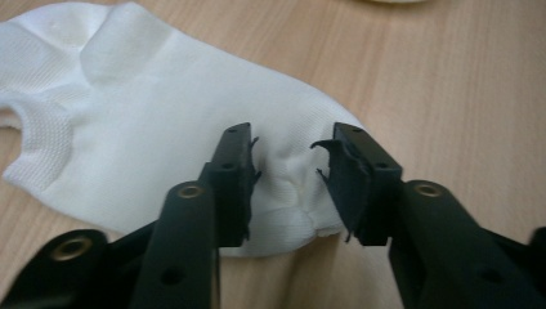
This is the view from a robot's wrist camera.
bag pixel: no bag in this image
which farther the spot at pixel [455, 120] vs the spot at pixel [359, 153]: the spot at pixel [455, 120]
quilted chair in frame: nope
